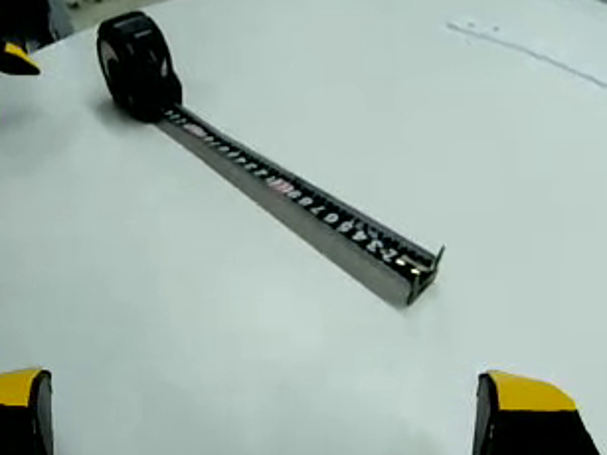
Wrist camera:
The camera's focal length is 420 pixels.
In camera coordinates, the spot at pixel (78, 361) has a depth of 0.17m.
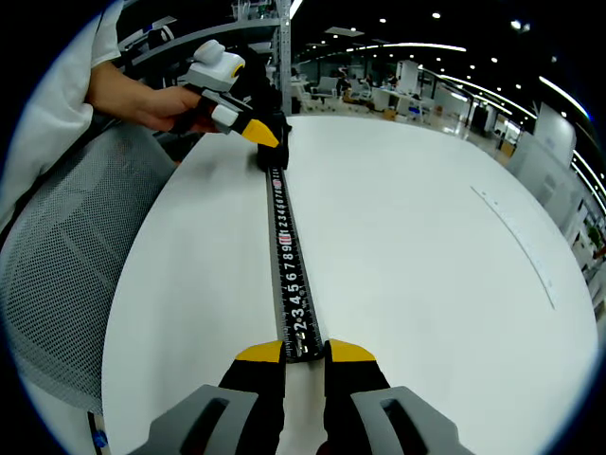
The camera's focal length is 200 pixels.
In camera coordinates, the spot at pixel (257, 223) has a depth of 0.21m.
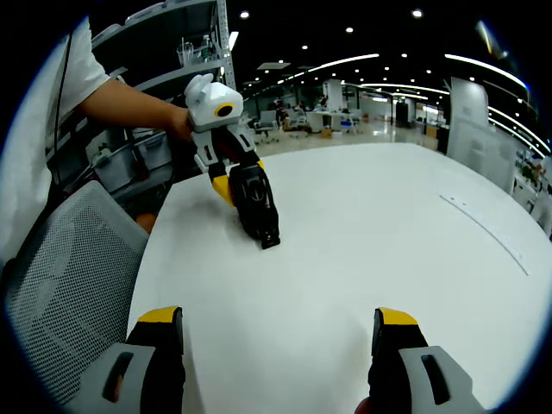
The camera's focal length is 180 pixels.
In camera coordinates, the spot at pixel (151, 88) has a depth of 0.58m.
